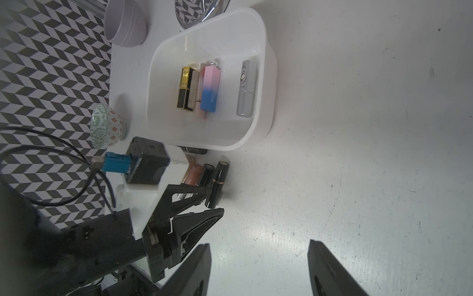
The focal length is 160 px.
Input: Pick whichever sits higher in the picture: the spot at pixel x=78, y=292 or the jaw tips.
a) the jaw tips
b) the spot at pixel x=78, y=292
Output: a
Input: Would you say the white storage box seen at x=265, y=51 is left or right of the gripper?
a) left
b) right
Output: b
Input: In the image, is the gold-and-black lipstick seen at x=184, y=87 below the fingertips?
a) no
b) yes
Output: a
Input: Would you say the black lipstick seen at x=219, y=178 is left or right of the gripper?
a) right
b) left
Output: b
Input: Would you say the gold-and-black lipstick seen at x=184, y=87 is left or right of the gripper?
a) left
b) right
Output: a
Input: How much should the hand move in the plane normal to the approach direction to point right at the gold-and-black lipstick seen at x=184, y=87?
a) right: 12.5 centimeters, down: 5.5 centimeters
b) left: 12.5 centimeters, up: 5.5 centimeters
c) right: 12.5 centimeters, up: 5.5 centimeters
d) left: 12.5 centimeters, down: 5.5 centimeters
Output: b
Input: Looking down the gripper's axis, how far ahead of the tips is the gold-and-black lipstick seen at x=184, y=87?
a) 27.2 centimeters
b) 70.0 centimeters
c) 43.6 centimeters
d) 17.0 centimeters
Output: a
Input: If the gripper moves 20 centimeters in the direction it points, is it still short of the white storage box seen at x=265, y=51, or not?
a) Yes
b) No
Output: b
